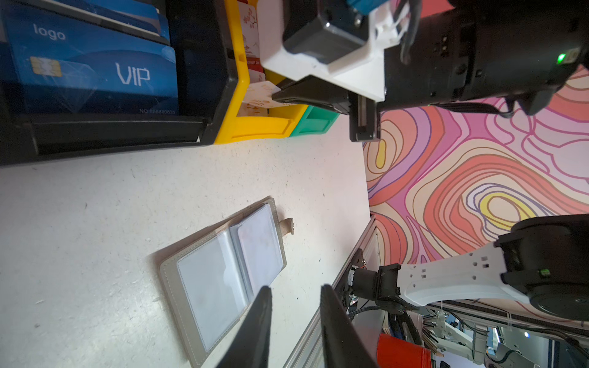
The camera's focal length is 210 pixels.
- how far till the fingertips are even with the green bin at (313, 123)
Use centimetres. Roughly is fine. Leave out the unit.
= 27
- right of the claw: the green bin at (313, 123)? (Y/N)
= Y.
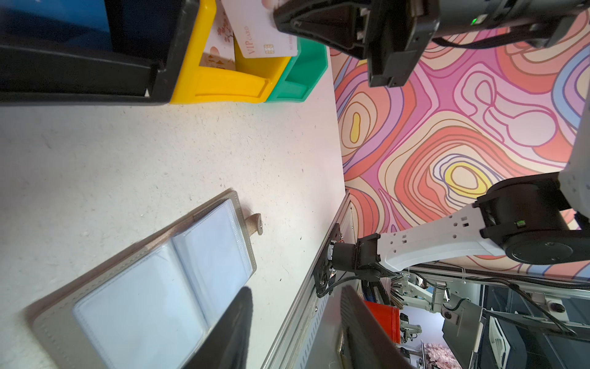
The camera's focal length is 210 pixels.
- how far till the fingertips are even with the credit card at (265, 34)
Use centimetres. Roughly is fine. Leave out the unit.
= 15
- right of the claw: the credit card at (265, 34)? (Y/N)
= N.
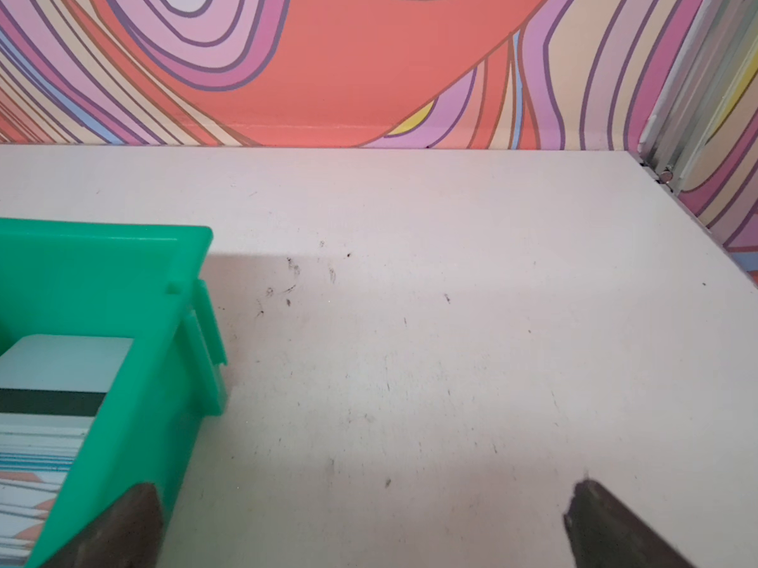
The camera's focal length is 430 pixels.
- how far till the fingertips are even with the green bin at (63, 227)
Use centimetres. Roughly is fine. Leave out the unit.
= 10
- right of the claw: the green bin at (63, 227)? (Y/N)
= N.
